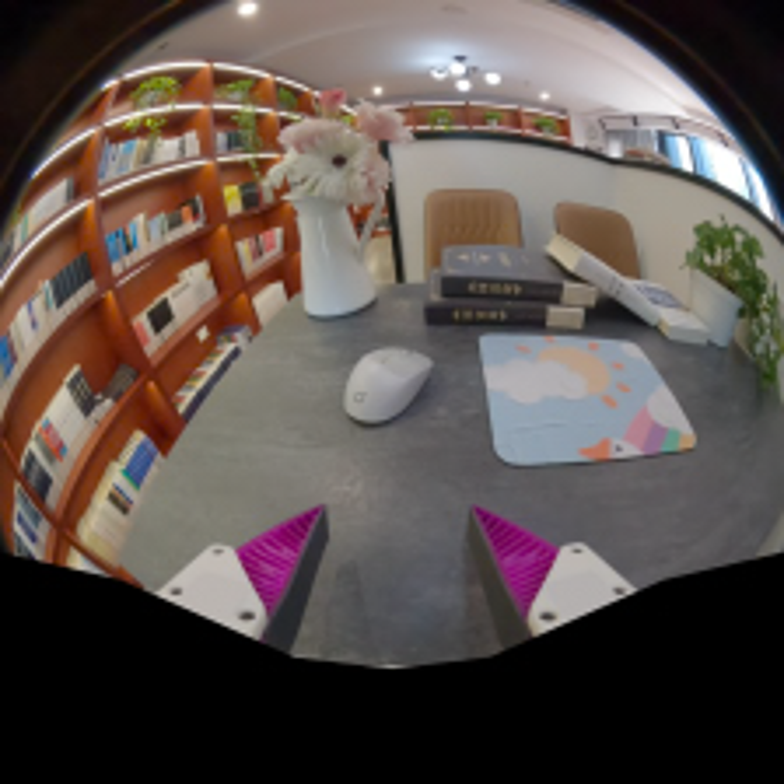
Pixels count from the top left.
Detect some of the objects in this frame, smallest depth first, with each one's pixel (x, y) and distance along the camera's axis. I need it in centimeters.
light blue mouse pad: [547, 397]; 28.4 cm
white computer mouse: [383, 383]; 28.7 cm
white book: [572, 257]; 36.3 cm
black hardcover book: [467, 271]; 40.1 cm
black hardcover book: [439, 309]; 40.5 cm
white pitcher vase: [337, 281]; 45.0 cm
brown chair: [603, 232]; 81.0 cm
brown chair: [449, 215]; 109.6 cm

